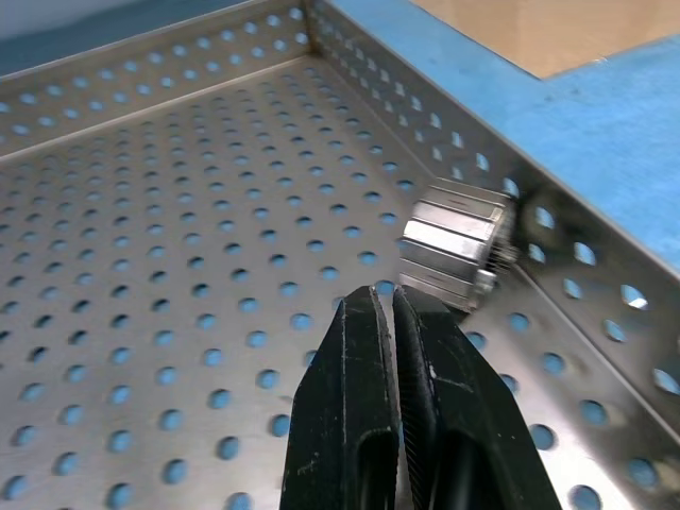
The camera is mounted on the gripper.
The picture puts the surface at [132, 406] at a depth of 5.0 in.
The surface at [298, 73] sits 10.2 in from the camera.
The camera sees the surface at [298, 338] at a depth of 5.2 in.
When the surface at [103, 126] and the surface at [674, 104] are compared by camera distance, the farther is the surface at [103, 126].
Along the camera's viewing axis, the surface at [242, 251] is 6.4 in out.
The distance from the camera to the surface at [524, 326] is 4.8 in.
